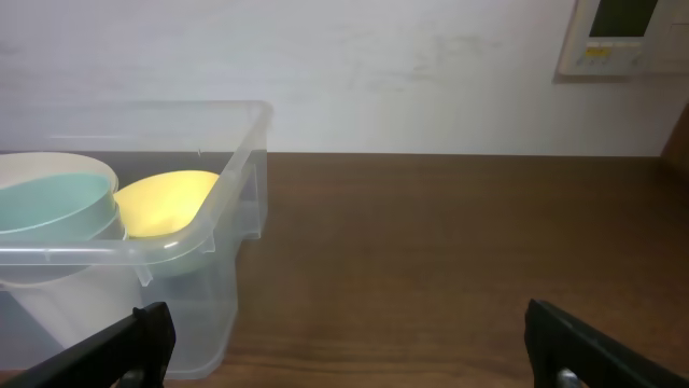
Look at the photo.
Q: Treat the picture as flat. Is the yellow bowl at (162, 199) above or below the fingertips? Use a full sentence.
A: In the picture, the yellow bowl at (162, 199) is above the fingertips.
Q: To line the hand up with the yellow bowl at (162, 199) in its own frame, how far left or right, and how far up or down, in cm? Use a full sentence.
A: The alignment correction needed for the yellow bowl at (162, 199) in the gripper's frame is 19.7 cm to the left and 9.3 cm down.
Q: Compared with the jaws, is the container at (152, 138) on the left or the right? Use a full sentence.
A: The lateral correction needed for the container at (152, 138) is to the left.
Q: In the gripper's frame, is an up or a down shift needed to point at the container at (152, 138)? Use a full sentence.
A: For pointing at the container at (152, 138), the required vertical shift in the end effector's frame is down.
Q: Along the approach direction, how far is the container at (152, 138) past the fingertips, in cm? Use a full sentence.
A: Only counting the approach direction, the container at (152, 138) is forward of the fingertip plane by 33.9 cm.
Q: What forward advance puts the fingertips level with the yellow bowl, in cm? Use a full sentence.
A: The axial distance from the jaws to the yellow bowl is 26.7 cm.
